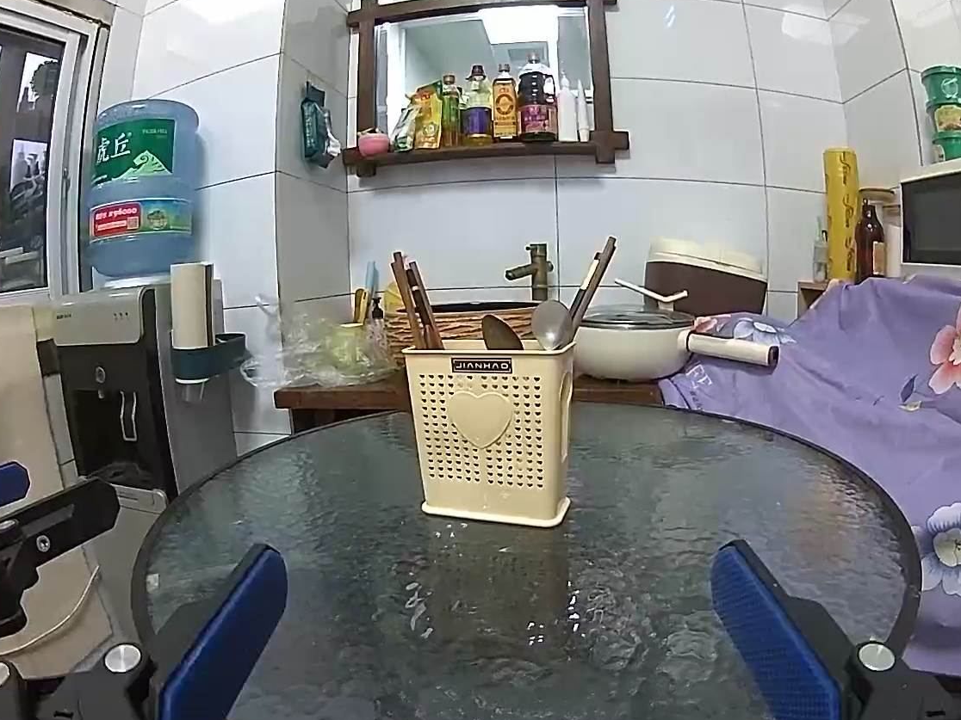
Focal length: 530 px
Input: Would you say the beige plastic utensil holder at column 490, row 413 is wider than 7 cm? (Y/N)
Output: Y
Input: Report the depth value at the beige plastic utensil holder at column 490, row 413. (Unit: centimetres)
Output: 44.8 cm
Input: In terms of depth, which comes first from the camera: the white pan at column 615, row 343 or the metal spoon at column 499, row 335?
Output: the metal spoon
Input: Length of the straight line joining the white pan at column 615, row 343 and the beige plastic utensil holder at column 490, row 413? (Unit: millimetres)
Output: 592 mm
